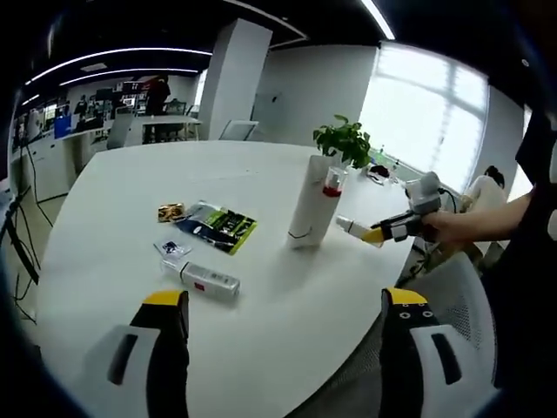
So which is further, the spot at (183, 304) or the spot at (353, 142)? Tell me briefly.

The spot at (353, 142), by depth.

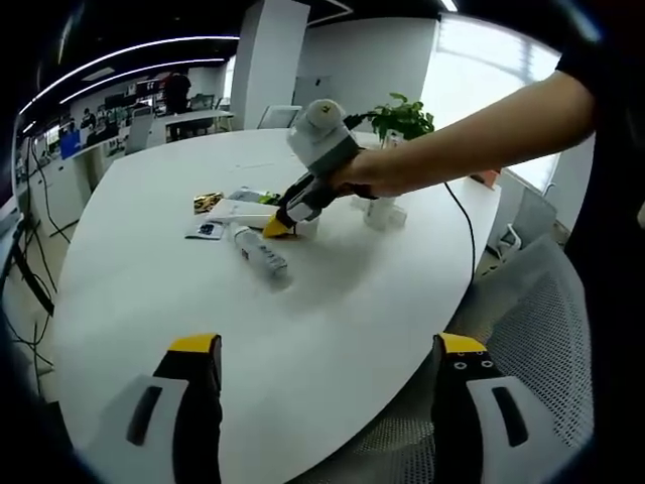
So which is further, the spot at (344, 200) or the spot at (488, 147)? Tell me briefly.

The spot at (344, 200), by depth.

